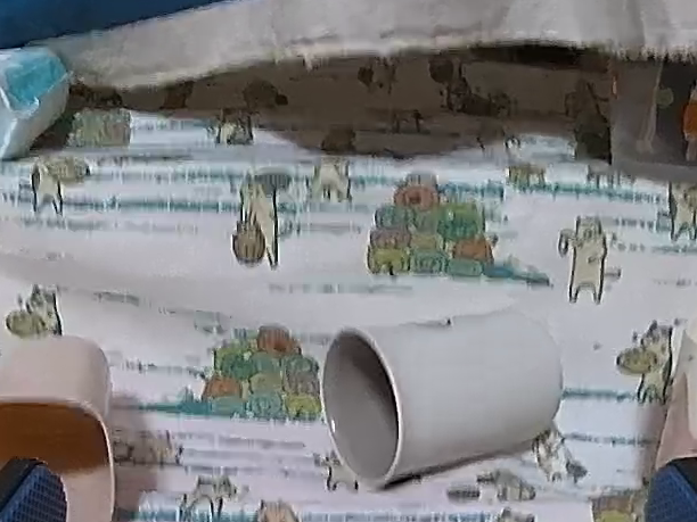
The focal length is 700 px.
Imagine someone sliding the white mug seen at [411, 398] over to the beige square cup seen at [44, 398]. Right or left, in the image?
left

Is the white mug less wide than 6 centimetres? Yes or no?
no

